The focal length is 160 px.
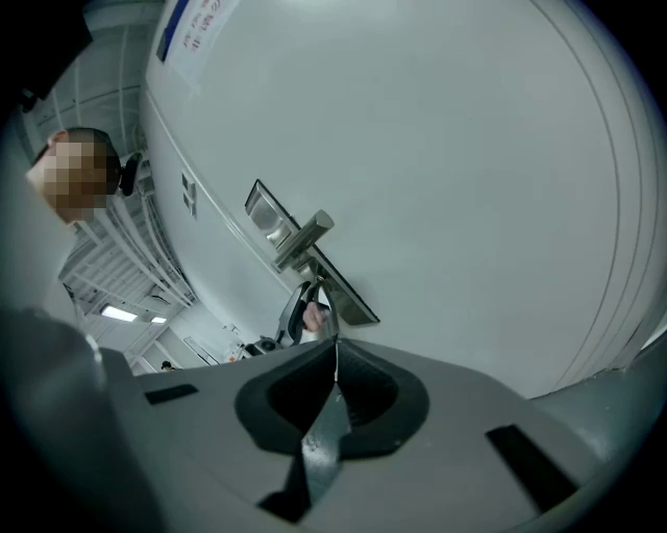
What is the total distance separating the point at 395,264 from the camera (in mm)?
208

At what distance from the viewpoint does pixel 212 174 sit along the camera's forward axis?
0.282 m

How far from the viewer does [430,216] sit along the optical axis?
0.153m

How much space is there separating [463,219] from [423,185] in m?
0.056

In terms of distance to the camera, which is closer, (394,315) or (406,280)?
(406,280)

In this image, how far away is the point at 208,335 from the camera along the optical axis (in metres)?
2.928

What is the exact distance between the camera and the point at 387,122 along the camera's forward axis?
0.118 meters

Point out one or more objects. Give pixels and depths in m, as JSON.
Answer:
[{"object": "lever handle", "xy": [305, 237], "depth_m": 0.162}]

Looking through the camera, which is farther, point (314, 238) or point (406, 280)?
point (406, 280)

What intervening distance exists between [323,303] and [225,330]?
408.1 cm

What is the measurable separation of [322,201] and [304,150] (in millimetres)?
70

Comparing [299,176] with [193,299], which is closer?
[299,176]

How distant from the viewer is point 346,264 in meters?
0.249

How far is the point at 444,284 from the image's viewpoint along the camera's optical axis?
0.188m

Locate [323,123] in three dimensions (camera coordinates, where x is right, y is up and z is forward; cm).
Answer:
(-1.2, 15.8, 14.2)

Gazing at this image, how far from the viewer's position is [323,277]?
272mm

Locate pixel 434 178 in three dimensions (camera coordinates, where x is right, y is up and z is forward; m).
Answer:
(0.100, 0.086, 0.131)

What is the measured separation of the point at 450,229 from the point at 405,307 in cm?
14.5
